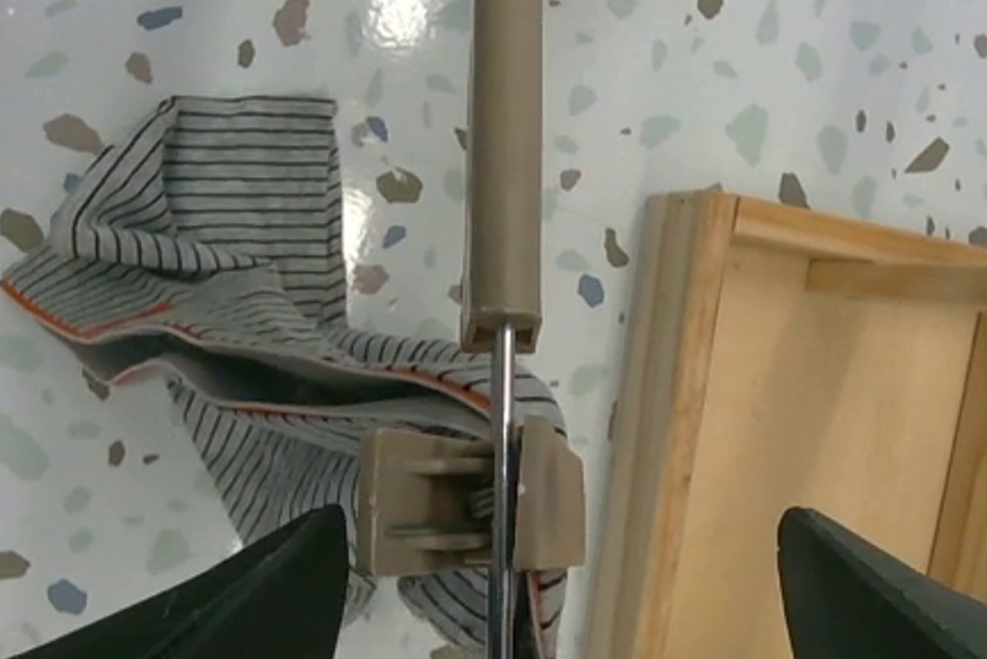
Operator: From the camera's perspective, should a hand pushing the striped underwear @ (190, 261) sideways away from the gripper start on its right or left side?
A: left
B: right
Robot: B
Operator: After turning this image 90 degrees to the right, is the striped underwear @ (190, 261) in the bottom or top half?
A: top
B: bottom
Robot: A
